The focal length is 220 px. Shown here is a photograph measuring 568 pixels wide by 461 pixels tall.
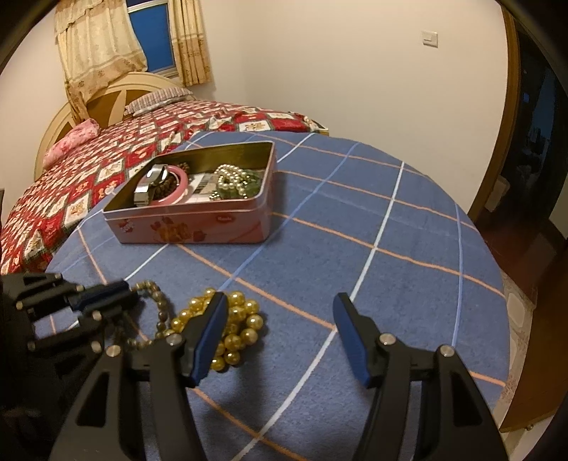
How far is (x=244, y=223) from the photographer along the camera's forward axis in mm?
187

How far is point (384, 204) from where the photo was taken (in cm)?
22.9

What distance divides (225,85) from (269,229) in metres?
2.484

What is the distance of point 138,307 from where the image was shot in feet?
0.512

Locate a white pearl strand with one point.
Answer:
(231, 177)

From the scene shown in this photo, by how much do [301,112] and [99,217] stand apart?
1.785 meters

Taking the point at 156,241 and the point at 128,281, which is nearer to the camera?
the point at 128,281

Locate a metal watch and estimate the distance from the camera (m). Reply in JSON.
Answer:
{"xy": [151, 186], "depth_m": 0.232}

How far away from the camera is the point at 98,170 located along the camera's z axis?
410 millimetres

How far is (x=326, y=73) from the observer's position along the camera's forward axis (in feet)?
3.816

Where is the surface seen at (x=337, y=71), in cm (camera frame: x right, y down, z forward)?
(40.8, -114.8, 109.0)

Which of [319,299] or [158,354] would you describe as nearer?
[158,354]

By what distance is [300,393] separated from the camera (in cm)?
10.9

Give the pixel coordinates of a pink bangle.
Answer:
(178, 192)

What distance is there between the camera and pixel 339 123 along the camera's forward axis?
1.359 metres

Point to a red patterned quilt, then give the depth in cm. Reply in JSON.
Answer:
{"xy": [107, 160], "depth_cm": 46.2}

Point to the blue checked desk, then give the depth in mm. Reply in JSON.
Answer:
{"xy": [408, 248], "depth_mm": 180}

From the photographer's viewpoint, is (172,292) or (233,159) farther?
(233,159)

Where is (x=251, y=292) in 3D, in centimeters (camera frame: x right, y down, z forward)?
(-2.0, 3.9, 16.6)

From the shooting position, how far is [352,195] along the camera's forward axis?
24.7 centimetres

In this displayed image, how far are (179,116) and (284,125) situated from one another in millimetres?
610

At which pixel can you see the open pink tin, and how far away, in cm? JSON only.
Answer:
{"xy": [192, 227], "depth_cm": 19.4}
